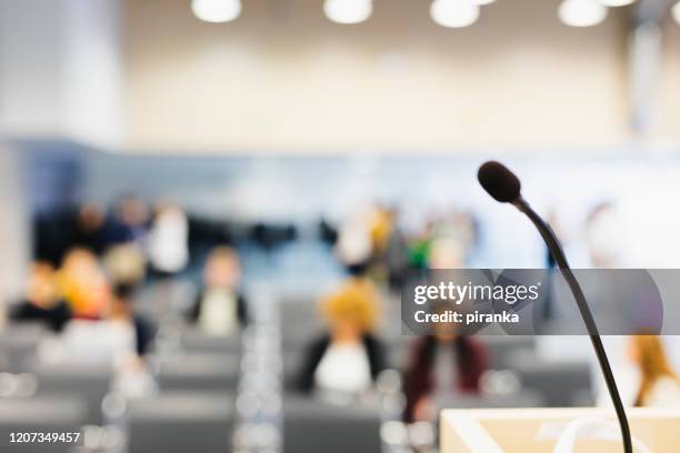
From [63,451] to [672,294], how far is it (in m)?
0.96

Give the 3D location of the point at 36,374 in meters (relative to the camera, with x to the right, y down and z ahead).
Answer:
(-1.54, 0.75, 4.00)

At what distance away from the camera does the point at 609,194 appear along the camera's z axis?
9.95 m

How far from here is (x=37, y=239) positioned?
910 centimetres

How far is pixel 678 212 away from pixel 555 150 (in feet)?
6.38

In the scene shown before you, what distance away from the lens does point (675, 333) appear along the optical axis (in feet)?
3.68

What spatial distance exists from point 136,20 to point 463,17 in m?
5.43

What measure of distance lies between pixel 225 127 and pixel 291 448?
21.3ft

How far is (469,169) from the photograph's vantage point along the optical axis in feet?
33.3

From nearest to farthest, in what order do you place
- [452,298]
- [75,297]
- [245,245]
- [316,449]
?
[452,298], [316,449], [75,297], [245,245]

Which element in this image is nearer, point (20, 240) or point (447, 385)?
point (447, 385)

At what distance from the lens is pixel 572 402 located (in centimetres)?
397

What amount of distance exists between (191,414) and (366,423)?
687 mm

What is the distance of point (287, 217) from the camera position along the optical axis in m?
11.0

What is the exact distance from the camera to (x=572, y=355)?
498 centimetres

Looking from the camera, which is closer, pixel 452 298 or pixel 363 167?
pixel 452 298

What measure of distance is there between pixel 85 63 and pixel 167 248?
3219 mm

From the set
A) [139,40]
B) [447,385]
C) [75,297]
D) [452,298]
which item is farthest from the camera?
[139,40]

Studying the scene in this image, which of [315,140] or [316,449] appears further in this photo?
[315,140]

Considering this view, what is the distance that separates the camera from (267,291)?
1101 centimetres

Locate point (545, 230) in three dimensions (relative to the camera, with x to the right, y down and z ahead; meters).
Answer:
(0.23, 0.00, 0.89)

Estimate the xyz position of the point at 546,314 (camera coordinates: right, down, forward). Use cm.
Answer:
(27, 12, 104)

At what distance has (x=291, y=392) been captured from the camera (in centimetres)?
438
